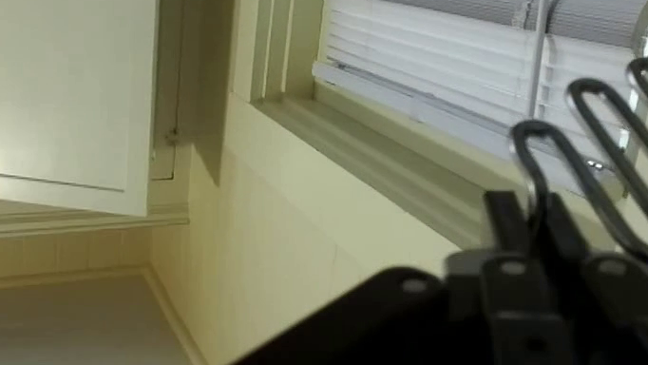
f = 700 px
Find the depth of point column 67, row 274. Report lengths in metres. 2.00 meters
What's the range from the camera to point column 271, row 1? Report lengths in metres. 1.27 meters
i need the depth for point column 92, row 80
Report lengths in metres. 1.38 meters
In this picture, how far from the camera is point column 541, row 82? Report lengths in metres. 0.77 meters
